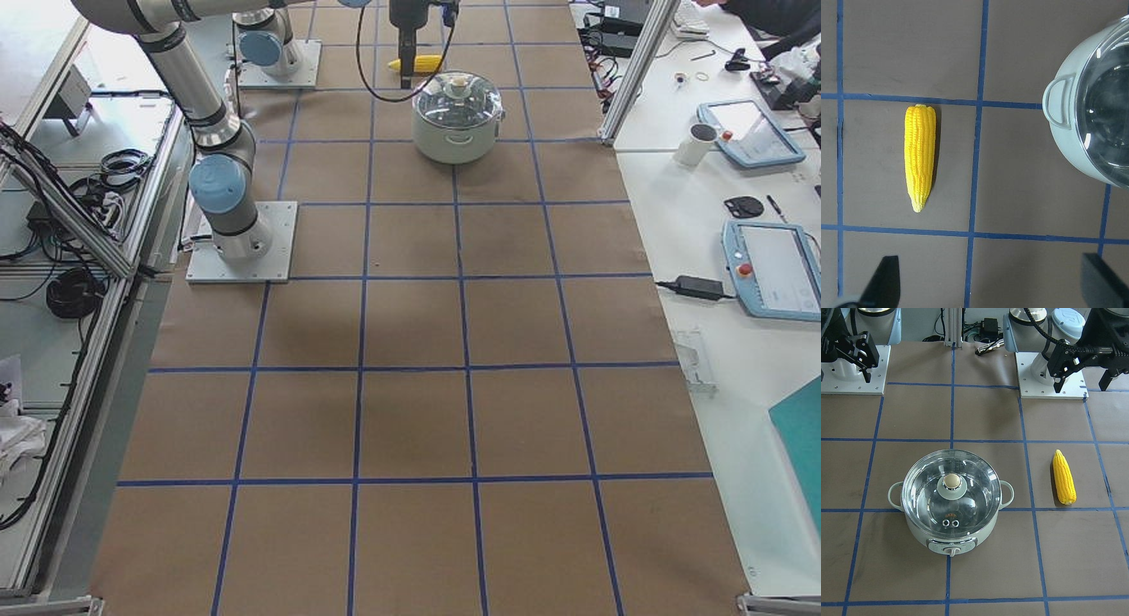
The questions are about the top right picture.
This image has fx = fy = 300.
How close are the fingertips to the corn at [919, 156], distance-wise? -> 13.2 inches
